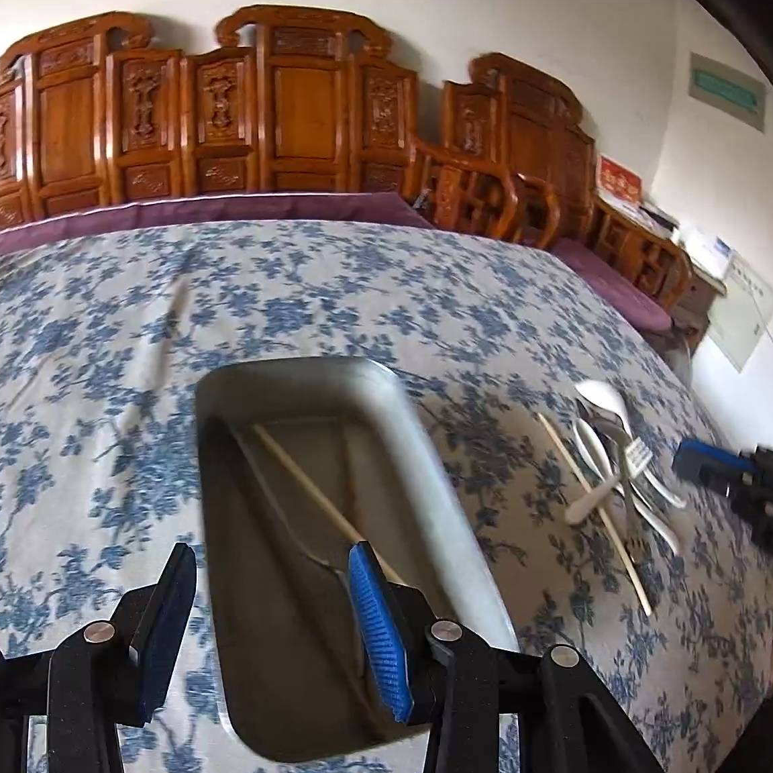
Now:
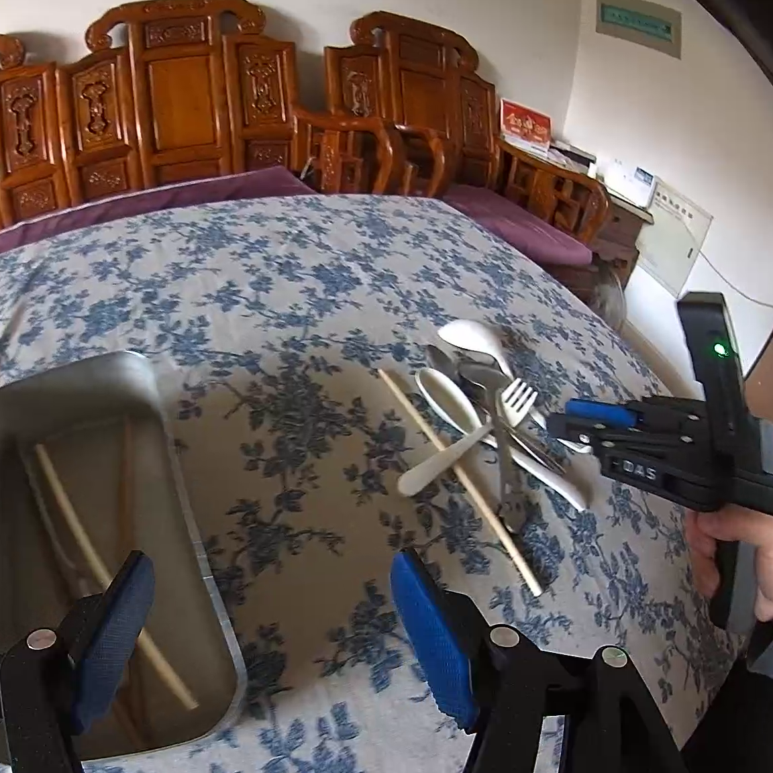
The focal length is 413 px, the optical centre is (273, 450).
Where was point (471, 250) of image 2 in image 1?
[587, 311]
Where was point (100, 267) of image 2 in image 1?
[263, 264]
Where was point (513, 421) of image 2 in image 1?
[633, 474]
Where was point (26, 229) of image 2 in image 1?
[140, 210]
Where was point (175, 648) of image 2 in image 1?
hidden
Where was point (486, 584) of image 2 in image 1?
[616, 601]
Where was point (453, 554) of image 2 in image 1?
[597, 575]
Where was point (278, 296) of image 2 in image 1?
[447, 329]
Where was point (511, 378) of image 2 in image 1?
[631, 436]
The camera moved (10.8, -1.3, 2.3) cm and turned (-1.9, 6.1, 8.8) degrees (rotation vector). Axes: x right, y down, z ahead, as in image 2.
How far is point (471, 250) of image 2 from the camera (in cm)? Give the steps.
In image 1: (587, 311)
Lens distortion: too large to triangulate
Depth ≈ 47.9 cm
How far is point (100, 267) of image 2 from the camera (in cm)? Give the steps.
In image 1: (263, 264)
Lens distortion: too large to triangulate
Depth ≈ 41.3 cm
